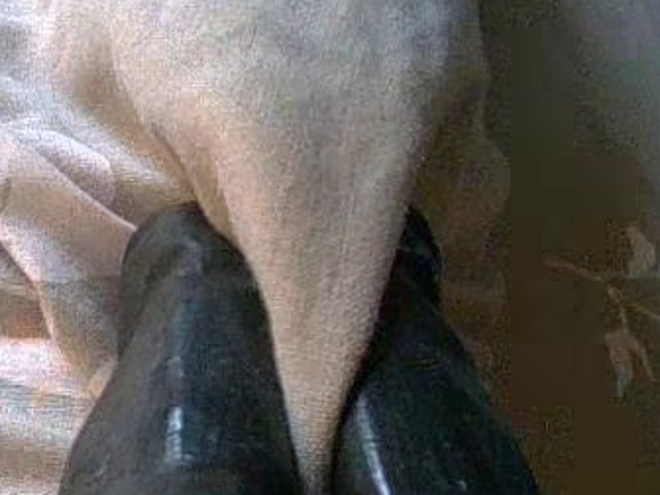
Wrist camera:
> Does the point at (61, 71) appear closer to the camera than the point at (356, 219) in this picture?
no
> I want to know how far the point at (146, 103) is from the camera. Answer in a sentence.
Looking through the camera, the point at (146, 103) is about 3.1 in away.
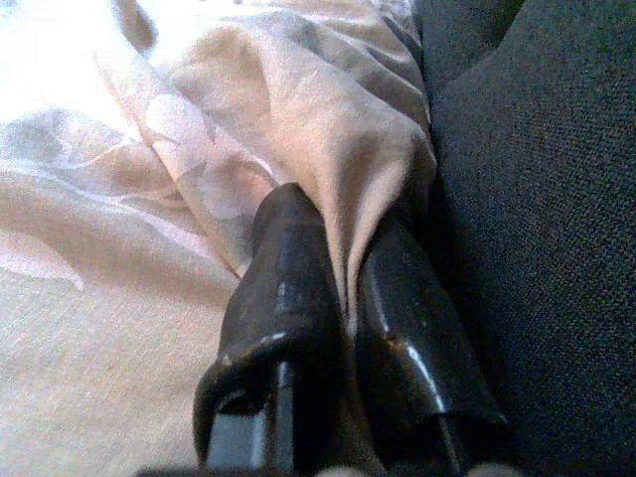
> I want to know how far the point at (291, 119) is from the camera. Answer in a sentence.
Looking through the camera, the point at (291, 119) is about 3.5 in away.
